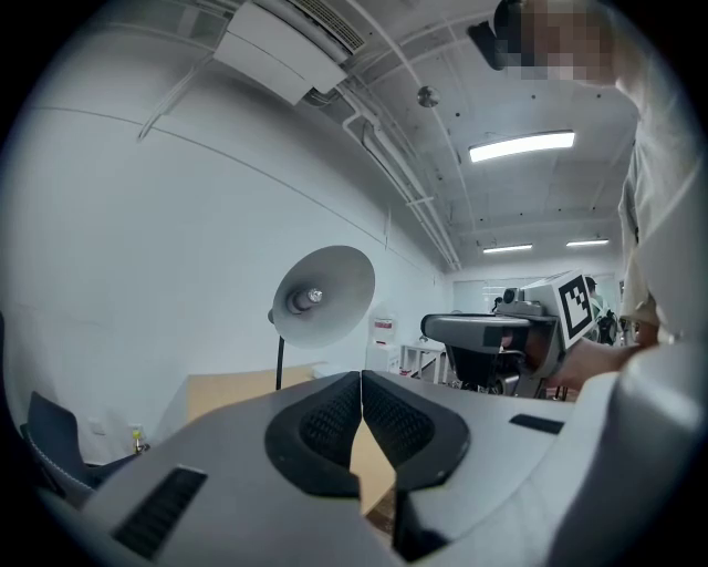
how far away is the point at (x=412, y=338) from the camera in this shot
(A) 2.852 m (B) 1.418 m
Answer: A
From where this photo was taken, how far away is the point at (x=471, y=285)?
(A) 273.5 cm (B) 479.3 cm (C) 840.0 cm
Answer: B
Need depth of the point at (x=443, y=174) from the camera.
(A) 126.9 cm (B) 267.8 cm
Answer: B
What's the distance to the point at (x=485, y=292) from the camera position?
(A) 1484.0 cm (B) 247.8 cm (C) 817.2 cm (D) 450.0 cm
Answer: D
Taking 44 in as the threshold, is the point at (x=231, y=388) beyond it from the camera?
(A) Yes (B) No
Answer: B
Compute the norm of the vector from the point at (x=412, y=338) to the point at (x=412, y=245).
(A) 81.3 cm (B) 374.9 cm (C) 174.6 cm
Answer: C
